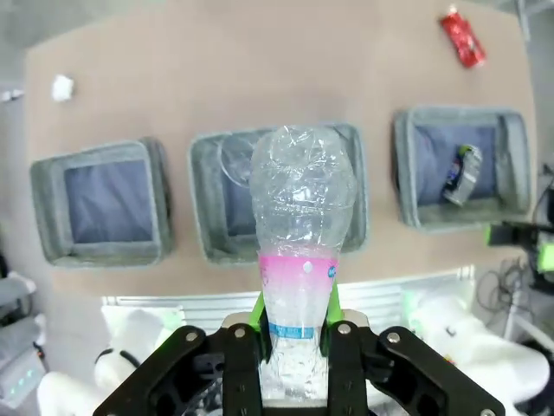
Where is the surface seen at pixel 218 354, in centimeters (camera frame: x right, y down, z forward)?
(-2.2, 5.0, 10.3)

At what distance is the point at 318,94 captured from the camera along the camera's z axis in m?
0.55

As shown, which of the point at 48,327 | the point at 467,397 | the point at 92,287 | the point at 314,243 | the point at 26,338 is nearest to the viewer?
the point at 467,397

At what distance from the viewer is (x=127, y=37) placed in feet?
1.68

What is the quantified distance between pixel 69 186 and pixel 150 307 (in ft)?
1.27

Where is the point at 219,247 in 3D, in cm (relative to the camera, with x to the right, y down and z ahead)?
(-11.3, 6.5, 57.8)

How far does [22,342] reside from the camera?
1367 mm

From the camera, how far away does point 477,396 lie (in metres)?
0.07

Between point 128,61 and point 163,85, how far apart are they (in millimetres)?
98

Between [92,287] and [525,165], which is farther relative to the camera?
[92,287]

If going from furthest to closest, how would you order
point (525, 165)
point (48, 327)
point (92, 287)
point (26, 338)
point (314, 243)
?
point (48, 327)
point (26, 338)
point (92, 287)
point (525, 165)
point (314, 243)

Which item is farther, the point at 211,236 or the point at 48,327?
the point at 48,327

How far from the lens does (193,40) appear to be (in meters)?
0.52

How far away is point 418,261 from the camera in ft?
2.02

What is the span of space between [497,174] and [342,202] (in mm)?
639

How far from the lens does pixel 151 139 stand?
0.52 metres

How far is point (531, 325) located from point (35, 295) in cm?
315.8

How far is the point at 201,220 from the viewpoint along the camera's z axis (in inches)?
20.47

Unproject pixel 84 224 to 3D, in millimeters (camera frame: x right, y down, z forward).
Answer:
(-417, 26, 582)

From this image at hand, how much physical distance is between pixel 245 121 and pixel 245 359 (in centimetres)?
50.8

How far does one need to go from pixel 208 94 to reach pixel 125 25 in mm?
248

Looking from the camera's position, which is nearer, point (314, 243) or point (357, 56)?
point (314, 243)

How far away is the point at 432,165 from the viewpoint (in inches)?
22.35
